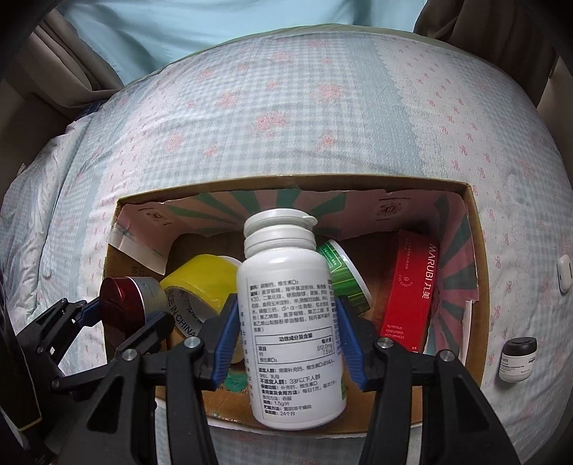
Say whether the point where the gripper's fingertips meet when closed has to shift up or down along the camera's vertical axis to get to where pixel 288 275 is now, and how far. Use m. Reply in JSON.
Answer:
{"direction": "up", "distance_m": 0.023}

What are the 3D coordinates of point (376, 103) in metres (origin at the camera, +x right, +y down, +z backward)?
(0.129, -0.205, -0.251)

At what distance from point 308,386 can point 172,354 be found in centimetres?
5.6

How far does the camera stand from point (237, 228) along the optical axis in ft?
0.746

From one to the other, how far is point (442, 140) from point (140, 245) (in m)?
0.397

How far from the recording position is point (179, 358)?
65 millimetres

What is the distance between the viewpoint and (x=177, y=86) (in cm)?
36.8

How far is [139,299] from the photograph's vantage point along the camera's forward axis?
12.3 centimetres

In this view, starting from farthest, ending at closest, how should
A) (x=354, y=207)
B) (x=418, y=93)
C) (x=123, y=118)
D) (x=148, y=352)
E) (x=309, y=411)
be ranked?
(x=123, y=118) > (x=418, y=93) > (x=354, y=207) > (x=148, y=352) > (x=309, y=411)

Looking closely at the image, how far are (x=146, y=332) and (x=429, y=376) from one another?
15.1 centimetres

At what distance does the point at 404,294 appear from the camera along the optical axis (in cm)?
16.2

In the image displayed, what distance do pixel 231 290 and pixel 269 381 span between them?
86 mm

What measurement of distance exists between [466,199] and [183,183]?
328 millimetres

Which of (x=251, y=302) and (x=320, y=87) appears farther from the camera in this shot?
(x=320, y=87)

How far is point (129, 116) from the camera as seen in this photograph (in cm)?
39.2

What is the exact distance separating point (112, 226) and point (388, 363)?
9.49 inches

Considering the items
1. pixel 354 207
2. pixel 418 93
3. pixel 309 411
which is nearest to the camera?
pixel 309 411

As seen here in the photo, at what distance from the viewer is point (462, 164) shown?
0.207 m

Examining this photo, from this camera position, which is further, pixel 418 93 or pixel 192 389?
pixel 418 93

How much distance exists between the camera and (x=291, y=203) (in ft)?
0.546

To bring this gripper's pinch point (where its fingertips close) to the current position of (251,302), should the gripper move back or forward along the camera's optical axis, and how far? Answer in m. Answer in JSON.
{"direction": "back", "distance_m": 0.036}

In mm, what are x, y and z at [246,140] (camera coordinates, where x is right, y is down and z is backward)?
(-57, -144, -275)

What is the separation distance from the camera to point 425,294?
0.158 meters

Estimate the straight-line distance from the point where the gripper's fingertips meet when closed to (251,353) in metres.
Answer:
0.046

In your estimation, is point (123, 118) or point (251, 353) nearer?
point (251, 353)

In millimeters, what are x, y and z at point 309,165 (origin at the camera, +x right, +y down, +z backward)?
(26, -94, -248)

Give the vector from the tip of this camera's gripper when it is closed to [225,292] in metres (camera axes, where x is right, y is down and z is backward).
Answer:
(-0.046, -0.002, -0.025)
